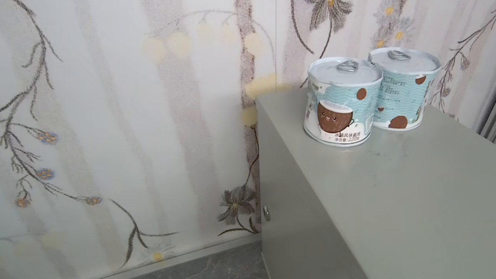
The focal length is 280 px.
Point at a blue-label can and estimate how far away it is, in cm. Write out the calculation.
Location: (409, 66)
Opposite edges: (404, 48), (404, 129)
Apparent size = 129 - 48 = 81 px
Physical size ≈ 8.8 cm
Distance = focal length × physical size / apparent size = 280 × 8.8 / 81 = 30.4 cm
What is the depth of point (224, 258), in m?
0.610
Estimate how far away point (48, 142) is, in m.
0.429
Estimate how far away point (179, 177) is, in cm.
54.4
